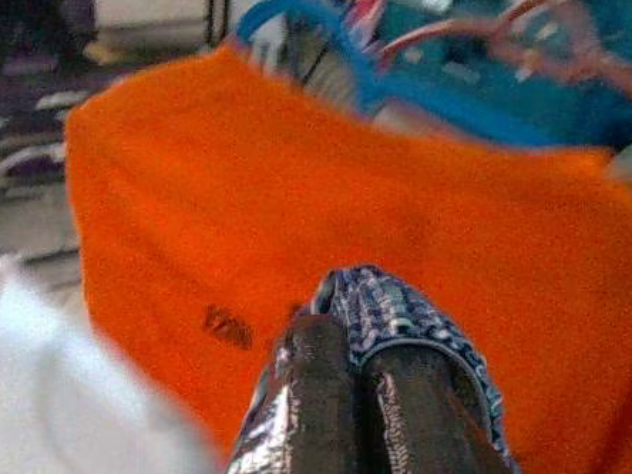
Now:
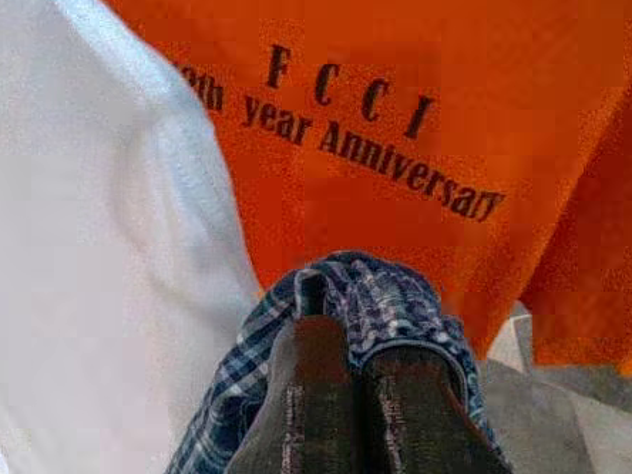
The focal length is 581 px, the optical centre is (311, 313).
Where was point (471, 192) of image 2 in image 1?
hidden
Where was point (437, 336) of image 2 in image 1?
on the gripper
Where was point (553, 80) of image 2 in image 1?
hidden
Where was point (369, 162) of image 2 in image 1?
hidden
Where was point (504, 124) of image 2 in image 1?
hidden
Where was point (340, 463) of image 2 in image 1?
on the gripper
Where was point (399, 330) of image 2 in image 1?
on the gripper
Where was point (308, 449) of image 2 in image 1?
on the gripper
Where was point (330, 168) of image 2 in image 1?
hidden
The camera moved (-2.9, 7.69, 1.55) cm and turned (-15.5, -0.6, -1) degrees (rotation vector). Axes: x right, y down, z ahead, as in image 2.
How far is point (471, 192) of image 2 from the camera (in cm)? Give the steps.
Match in image 1: hidden, so can't triangulate
Estimated depth: about 37.3 cm
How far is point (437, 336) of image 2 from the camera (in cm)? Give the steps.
Match in image 1: it moves with the camera, so can't triangulate
Estimated depth: about 8.0 cm
